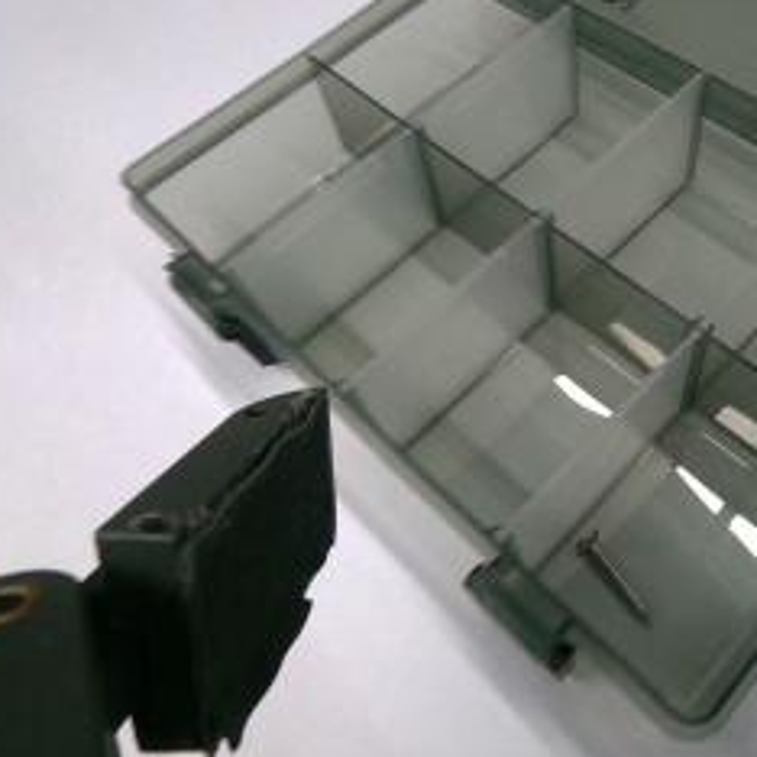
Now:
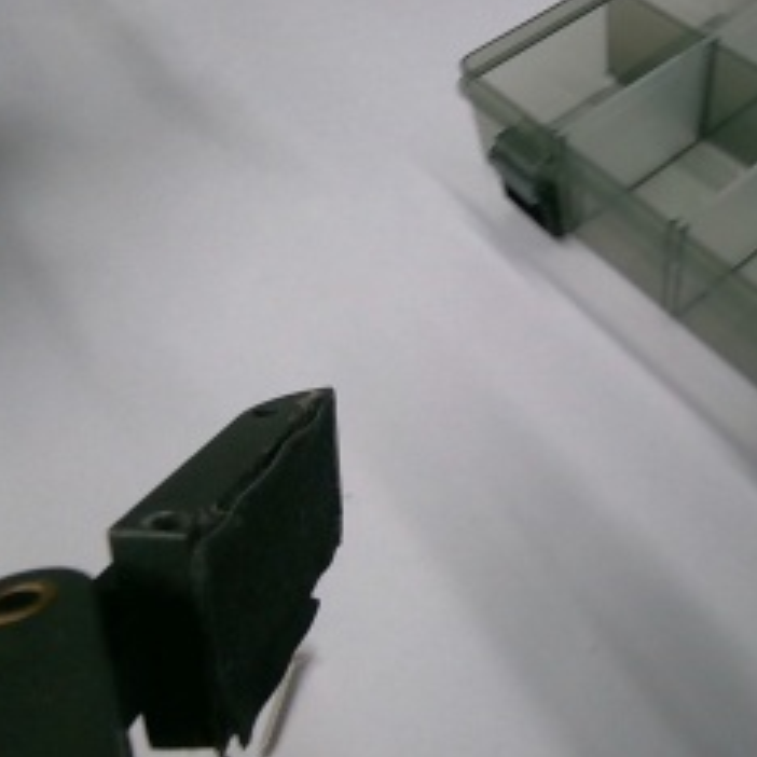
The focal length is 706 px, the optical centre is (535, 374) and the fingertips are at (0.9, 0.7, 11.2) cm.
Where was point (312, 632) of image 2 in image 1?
out of view
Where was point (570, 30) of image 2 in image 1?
[274, 116]
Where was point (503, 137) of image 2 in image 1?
[173, 268]
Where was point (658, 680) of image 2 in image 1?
out of view
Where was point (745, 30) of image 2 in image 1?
[458, 114]
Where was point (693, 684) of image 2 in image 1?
out of view
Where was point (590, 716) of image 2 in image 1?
out of view
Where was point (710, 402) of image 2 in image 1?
[429, 562]
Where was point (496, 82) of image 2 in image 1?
[163, 201]
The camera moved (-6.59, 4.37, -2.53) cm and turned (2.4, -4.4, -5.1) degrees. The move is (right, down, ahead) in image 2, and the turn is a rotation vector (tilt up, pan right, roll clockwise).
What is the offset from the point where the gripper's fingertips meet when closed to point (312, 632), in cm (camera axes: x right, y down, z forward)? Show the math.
In image 1: out of view, so can't triangulate
Estimated depth ≈ 17.9 cm
Right of the camera = (x - centre x) · depth / focal length = (312 - 535) · 17.9 / 706 = -5.7 cm
Down from the camera = (y - centre y) · depth / focal length = (632 - 374) · 17.9 / 706 = 6.5 cm
Offset = (right, down, depth) - fingertips = (-5.7, 6.5, 17.9) - (0.9, 0.7, 11.2) = (-6.6, 5.8, 6.7) cm
Between the fingers? no
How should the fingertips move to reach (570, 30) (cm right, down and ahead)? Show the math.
In image 1: (274, 116)
Lens distortion: small
Without the rotation = (274, 116) rotated by (-2.4, 4.4, 5.1) degrees = (359, 136)
Disparity in x = 359 - 570 = -211 px
Pixels from centre = 359 - 535 = -176 px
Depth = (focal length · move right - pixels from centre · move ahead) / disparity = (706 · (-6.59) - (-176) · (-2.53)) / (-211) = (-4652.54 - 445.28) / (-211) = -5097.82 / (-211) = 24.2 cm
Right of the camera = (x - centre x) · depth / focal length = (570 - 535) · 24.2 / 706 = 1.2 cm
Down from the camera = (y - centre y) · depth / focal length = (30 - 374) · 24.2 / 706 = -11.8 cm
Offset = (right, down, depth) - fingertips = (1.2, -11.8, 24.2) - (0.9, 0.7, 11.2) = (0.3, -12.5, 13.0) cm
Between the fingers? no
